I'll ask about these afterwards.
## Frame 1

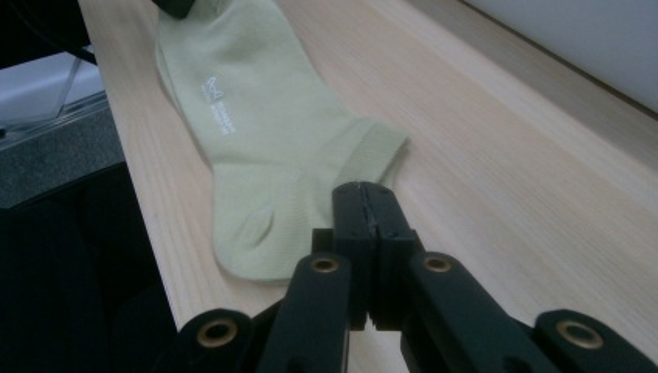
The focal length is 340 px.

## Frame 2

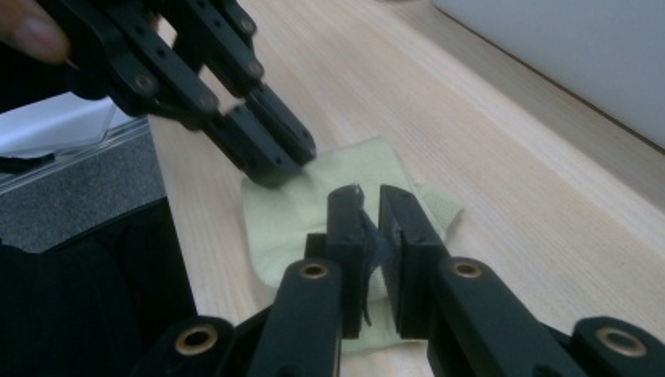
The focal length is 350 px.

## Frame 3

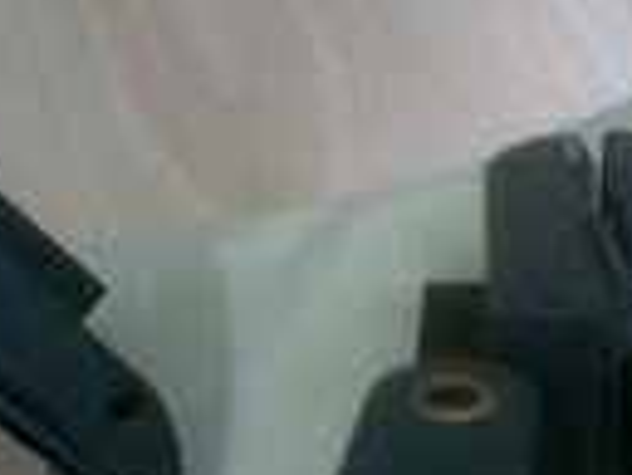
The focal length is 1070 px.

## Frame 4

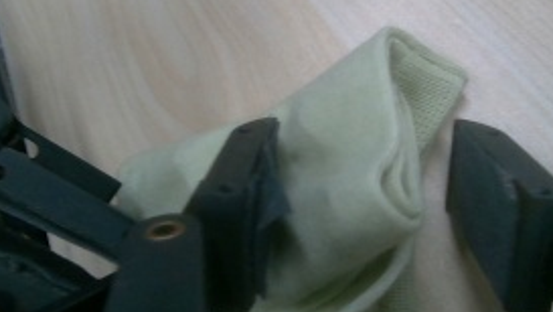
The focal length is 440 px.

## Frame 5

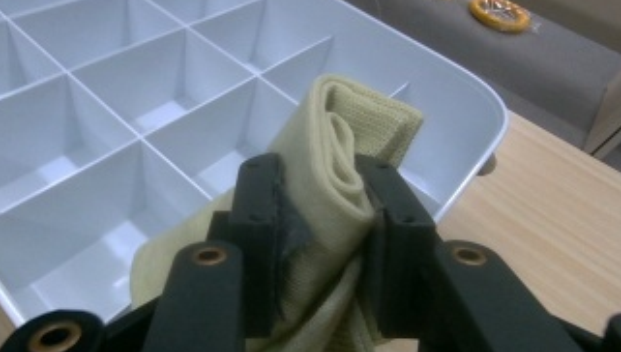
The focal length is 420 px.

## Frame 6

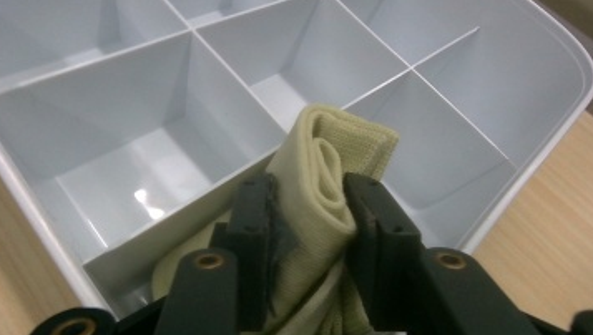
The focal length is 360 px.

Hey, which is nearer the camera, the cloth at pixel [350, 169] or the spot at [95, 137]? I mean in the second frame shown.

cloth at pixel [350, 169]

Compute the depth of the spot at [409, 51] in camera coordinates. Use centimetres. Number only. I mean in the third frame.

15.5

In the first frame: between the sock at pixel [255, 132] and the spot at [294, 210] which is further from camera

sock at pixel [255, 132]

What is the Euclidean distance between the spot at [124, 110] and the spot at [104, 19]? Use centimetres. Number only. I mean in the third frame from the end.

4.4

